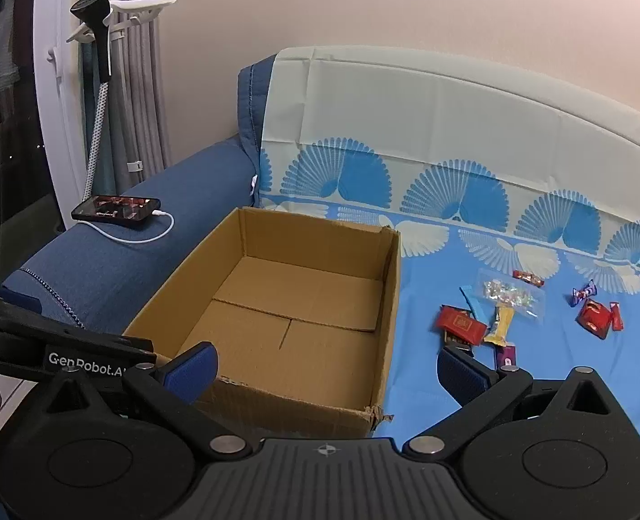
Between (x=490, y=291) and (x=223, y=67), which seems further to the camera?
(x=223, y=67)

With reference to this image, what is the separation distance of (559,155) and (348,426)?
0.782 m

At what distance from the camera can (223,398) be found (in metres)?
0.302

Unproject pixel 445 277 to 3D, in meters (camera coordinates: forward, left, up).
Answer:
(0.637, -0.247, -0.034)

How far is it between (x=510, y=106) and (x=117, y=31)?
100.9 cm

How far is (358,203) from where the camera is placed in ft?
2.701

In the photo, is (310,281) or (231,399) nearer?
(231,399)

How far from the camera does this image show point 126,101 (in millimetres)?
774

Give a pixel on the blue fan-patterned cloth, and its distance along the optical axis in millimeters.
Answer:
(572, 359), 441 millimeters

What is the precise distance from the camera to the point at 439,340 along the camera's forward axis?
50.0 centimetres

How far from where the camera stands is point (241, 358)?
437 millimetres

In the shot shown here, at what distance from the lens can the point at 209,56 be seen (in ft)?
3.007

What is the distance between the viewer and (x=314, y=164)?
808 millimetres

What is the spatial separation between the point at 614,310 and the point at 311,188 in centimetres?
78.1

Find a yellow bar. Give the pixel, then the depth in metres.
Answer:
[502, 326], 0.499 metres

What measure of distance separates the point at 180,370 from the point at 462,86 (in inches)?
31.50

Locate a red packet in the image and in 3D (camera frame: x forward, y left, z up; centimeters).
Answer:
[462,325], at (49.8, -22.7, -10.3)

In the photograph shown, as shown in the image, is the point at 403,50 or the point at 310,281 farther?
the point at 403,50

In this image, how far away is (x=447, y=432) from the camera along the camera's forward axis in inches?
2.34

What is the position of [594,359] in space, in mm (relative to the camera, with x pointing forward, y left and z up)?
(431, -485, -175)
